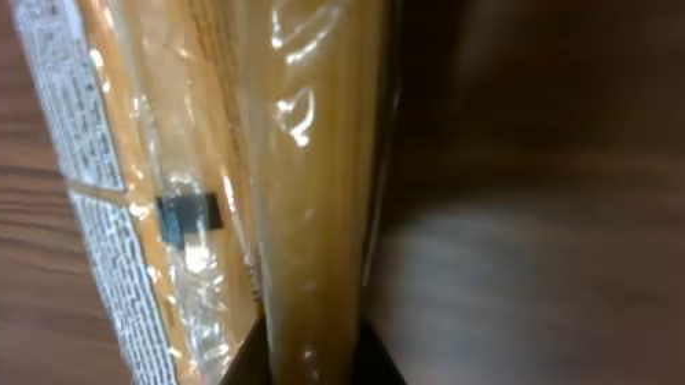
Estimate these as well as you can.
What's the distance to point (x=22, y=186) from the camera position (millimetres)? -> Estimated at 136 millimetres.
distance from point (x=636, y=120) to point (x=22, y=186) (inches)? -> 6.5 inches or so.
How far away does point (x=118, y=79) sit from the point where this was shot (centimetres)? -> 9.2 centimetres.
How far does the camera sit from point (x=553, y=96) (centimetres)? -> It's about 8.5 centimetres away.
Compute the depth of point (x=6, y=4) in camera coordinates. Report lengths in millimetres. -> I'd estimate 105 millimetres.
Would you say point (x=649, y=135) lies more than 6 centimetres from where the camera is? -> Yes.
